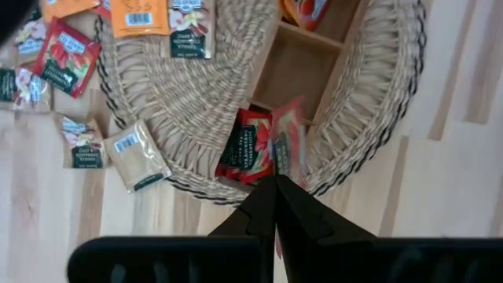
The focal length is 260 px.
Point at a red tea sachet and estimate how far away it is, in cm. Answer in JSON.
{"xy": [65, 64], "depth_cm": 30.8}
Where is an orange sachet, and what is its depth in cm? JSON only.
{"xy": [138, 15], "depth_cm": 28.6}
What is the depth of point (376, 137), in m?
0.29
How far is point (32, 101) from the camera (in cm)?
32.0
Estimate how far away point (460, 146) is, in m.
0.29
